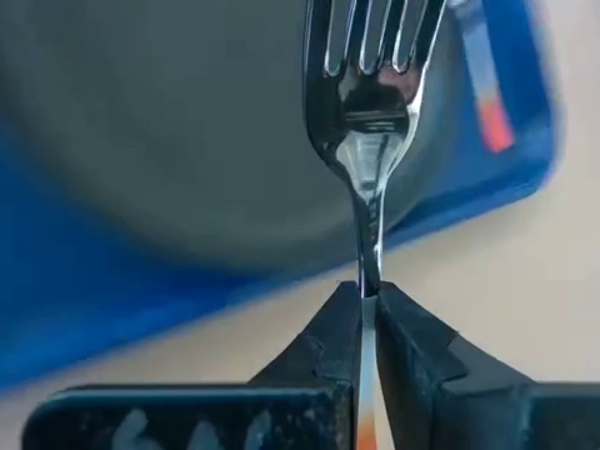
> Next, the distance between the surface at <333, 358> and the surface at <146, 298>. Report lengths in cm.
About 18.4 cm.
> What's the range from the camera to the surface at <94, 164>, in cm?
It's 20.5 cm away.
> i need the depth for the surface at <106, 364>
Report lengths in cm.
I'd estimate 22.8 cm.
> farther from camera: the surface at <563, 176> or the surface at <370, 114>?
I'd go with the surface at <563, 176>.
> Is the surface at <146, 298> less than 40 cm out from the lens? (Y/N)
Y
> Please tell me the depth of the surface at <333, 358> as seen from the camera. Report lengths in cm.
It's 6.5 cm away.
